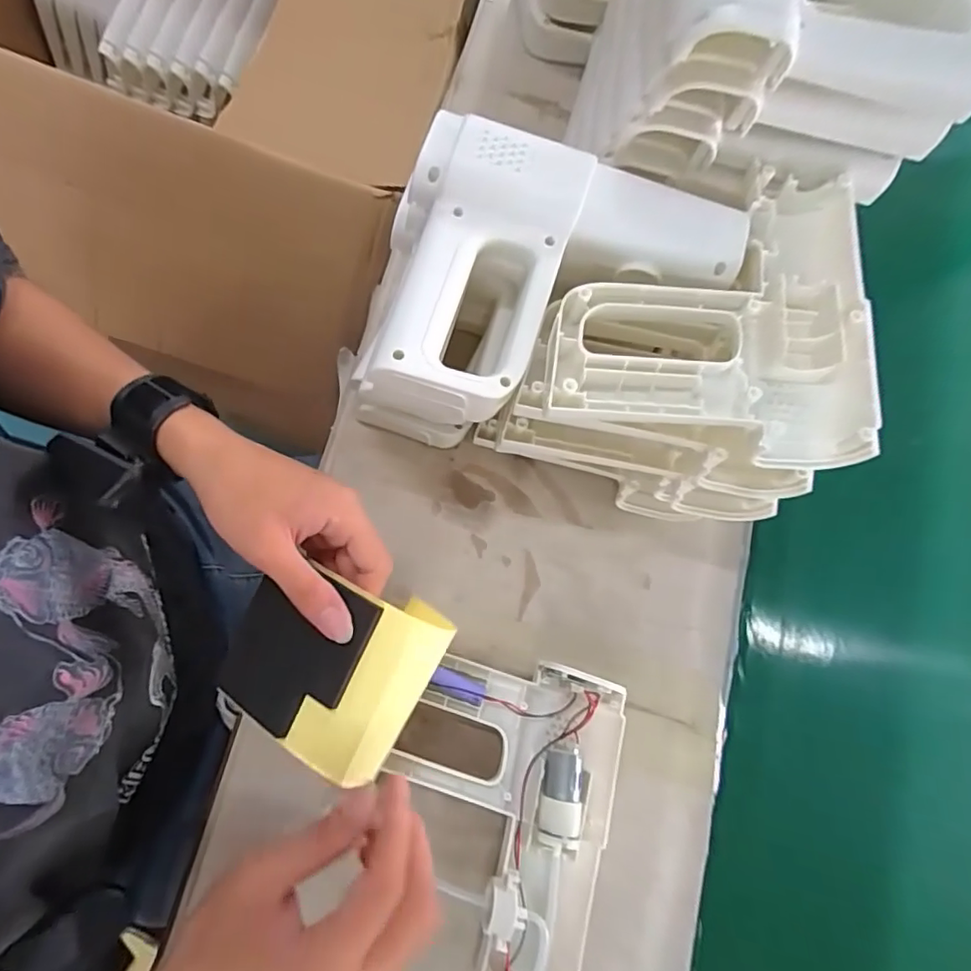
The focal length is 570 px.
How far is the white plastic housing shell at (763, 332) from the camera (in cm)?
35.5
